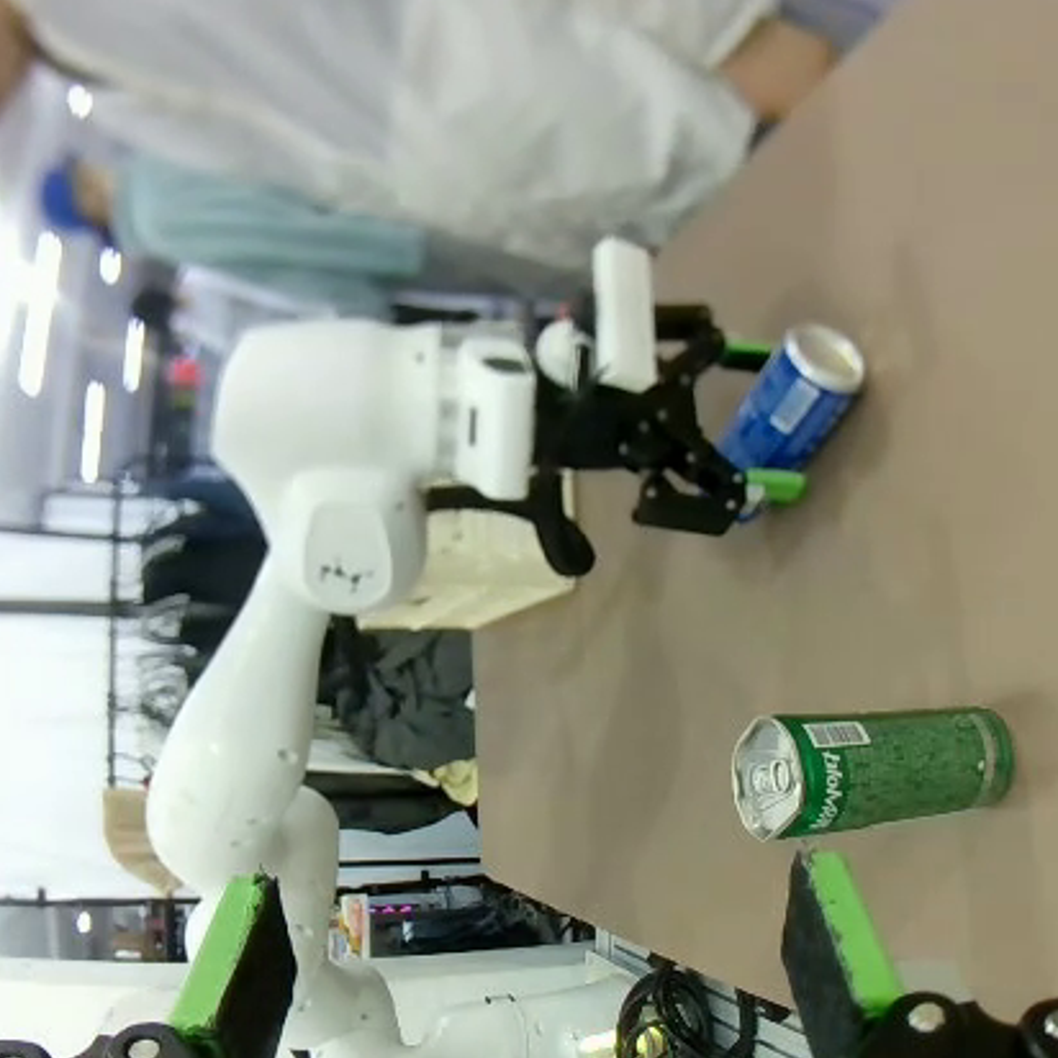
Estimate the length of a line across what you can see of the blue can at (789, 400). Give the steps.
Physical span ~ 5.0 cm
Opposite edges: (758, 379), (831, 428)
Span in pixels = sqrt((831 - 758)**2 + (428 - 379)**2) = 88 px
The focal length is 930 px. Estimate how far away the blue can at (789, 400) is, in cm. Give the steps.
Distance = focal length * physical span / span in pixels = 930 * 5.0 / 88 = 52.8 cm
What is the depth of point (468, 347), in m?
0.494
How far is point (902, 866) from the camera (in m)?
0.457
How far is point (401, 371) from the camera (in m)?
0.496
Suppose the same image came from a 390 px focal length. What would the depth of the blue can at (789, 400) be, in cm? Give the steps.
Distance = focal length * physical span / span in pixels = 390 * 5.0 / 88 = 22.2 cm
